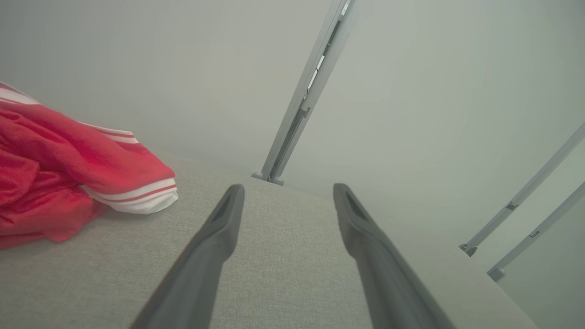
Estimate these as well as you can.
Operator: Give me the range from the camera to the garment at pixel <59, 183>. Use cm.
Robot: Close to 19.8 cm.
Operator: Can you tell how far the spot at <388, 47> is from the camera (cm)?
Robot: Its depth is about 62.3 cm.
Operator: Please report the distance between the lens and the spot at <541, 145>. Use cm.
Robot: It's about 80.6 cm away.
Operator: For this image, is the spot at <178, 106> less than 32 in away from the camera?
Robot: yes
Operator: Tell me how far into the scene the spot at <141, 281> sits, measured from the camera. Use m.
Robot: The depth is 0.202 m.
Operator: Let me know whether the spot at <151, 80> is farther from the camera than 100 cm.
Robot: no
